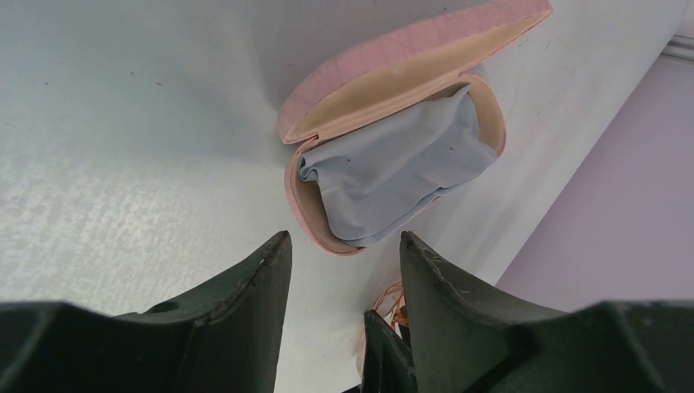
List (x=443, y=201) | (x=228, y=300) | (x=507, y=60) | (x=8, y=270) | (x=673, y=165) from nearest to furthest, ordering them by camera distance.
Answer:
(x=228, y=300), (x=8, y=270), (x=507, y=60), (x=443, y=201), (x=673, y=165)

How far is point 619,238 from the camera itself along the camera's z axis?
25.66 inches

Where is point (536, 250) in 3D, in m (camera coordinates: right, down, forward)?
(0.391, 0.108, 0.728)

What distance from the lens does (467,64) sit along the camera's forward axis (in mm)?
217

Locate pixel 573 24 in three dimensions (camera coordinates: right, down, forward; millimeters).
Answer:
(203, -158, 315)

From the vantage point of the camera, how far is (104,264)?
5.59 inches

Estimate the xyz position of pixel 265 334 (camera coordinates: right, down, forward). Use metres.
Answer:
(-0.024, 0.039, 0.099)

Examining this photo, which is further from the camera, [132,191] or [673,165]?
[673,165]

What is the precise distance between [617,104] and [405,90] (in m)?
0.605

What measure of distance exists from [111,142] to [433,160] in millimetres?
164

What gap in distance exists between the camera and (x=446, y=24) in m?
0.134

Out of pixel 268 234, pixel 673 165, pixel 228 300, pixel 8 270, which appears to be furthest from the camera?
pixel 673 165

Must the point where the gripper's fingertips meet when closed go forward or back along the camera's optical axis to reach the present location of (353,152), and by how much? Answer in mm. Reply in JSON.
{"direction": "forward", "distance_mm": 44}

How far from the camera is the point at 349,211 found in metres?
0.177

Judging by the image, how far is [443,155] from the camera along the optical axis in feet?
0.717

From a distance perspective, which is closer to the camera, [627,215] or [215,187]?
[215,187]

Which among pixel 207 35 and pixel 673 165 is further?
pixel 673 165

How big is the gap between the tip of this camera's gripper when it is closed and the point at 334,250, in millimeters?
24

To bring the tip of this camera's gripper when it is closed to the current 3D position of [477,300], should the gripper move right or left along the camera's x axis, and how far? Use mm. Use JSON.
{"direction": "right", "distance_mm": 30}

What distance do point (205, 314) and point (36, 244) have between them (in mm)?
99

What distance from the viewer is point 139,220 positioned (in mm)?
142

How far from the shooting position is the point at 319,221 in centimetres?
17.4

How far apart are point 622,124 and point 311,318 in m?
0.723

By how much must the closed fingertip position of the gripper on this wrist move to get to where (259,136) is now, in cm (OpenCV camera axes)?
(-3.9, -4.6, 1.0)

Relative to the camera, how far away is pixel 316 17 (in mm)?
147

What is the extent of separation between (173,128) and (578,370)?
5.46 inches

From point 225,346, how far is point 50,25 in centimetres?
10.0
